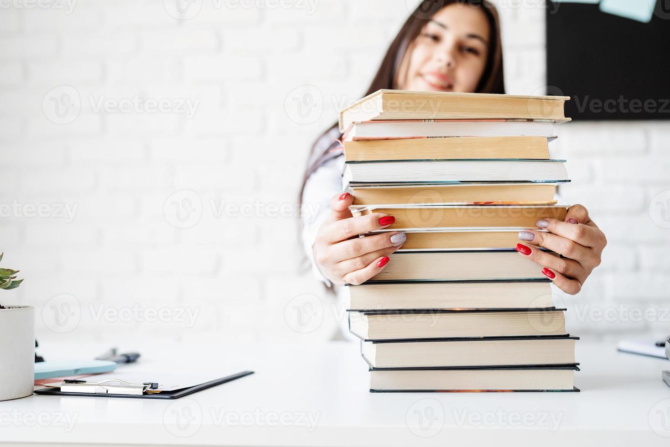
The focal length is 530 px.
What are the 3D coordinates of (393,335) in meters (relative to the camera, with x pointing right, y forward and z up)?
(0.07, 0.62, -0.13)

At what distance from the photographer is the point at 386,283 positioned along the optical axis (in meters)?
0.63

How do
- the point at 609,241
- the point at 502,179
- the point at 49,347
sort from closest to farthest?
1. the point at 502,179
2. the point at 49,347
3. the point at 609,241

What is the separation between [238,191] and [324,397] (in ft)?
3.40

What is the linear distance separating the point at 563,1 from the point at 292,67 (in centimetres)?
79

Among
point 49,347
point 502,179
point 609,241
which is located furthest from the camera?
point 609,241

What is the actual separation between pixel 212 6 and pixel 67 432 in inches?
53.6

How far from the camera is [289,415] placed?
0.54 metres

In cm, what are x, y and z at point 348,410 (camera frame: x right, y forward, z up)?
(1, 56, -20)

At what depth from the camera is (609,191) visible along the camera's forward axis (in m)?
1.49

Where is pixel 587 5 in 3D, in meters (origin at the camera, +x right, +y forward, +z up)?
(0.71, 1.49, 0.61)

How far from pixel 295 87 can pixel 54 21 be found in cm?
77

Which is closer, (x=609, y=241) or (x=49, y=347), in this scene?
(x=49, y=347)

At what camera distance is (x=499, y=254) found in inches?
25.0

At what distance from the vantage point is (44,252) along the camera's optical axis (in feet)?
5.35

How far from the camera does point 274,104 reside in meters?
1.57

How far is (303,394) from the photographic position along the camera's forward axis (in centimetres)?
63

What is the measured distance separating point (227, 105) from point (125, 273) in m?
0.60

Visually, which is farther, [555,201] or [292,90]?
[292,90]

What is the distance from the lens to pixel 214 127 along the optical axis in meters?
1.58

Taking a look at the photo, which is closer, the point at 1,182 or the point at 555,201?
the point at 555,201

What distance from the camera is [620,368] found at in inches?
31.5

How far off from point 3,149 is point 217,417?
58.2 inches
